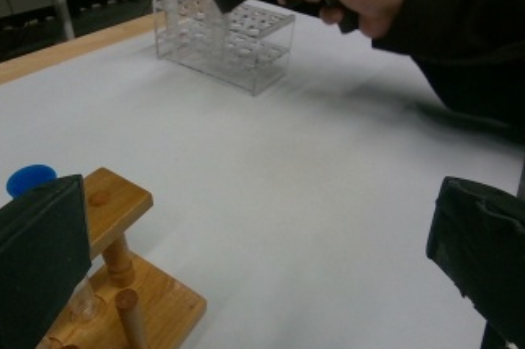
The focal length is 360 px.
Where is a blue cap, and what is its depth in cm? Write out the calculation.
Pixel: (36, 173)
Edges: (6, 188), (49, 168)
Apparent span = √((49 − 6)² + (188 − 168)²) = 47 px
Physical span ≈ 1.5 cm
Distance = focal length × physical span ÷ apparent span = 360 × 1.5 ÷ 47 = 11.5 cm
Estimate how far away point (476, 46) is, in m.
0.32
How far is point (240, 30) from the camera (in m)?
0.38
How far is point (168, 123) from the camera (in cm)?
36.6
